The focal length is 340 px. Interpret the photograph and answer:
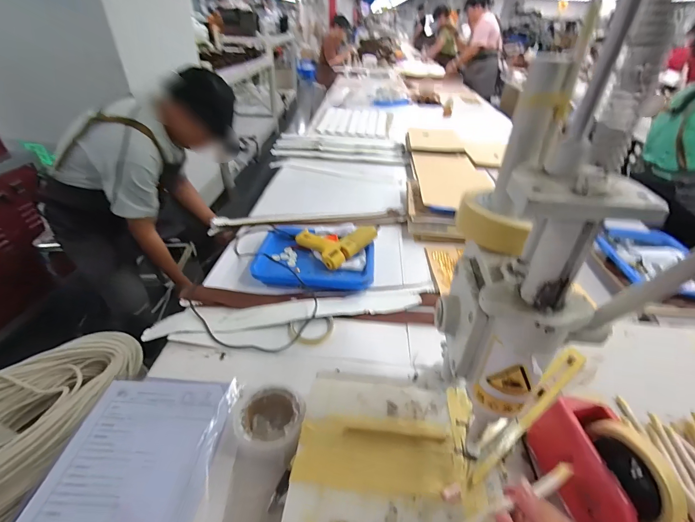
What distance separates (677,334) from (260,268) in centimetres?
80.7

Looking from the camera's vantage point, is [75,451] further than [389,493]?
Yes

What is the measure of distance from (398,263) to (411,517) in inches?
22.28

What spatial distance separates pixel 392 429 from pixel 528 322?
28.1 centimetres

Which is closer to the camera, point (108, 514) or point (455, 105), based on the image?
point (108, 514)

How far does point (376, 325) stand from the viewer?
0.690 m

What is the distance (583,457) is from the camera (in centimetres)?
36.3

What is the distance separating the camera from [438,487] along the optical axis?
0.402 meters

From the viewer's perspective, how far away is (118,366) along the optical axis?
82.9 centimetres

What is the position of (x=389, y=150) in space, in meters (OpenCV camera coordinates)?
(0.185, -0.487, 1.491)

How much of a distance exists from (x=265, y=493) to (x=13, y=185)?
5.289 feet

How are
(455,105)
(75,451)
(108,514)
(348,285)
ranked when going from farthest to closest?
(455,105), (348,285), (75,451), (108,514)

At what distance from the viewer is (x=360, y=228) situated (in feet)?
2.823

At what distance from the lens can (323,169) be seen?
1.336m

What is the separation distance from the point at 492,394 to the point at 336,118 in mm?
1841

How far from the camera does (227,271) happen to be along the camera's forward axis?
79.2 centimetres

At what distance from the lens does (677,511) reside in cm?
29.9

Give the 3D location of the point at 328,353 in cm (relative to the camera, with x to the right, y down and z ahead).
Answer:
(-3.5, 17.2, 62.8)

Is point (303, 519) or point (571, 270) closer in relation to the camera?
point (571, 270)

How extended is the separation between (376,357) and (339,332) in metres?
0.088

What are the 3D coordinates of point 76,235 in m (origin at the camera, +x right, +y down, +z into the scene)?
(-0.866, -0.082, 1.075)

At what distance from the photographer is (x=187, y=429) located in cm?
49.8

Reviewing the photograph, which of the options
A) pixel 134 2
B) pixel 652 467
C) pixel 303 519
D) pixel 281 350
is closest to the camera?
pixel 652 467
